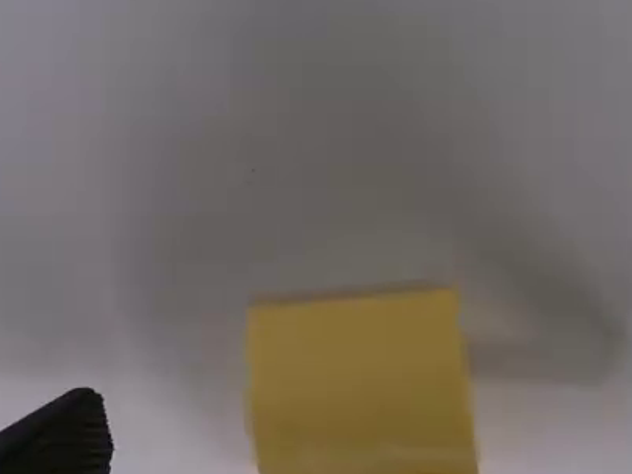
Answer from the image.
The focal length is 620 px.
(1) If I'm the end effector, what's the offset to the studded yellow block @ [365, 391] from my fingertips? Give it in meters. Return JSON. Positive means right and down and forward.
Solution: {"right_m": -0.003, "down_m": -0.010, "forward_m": -0.005}
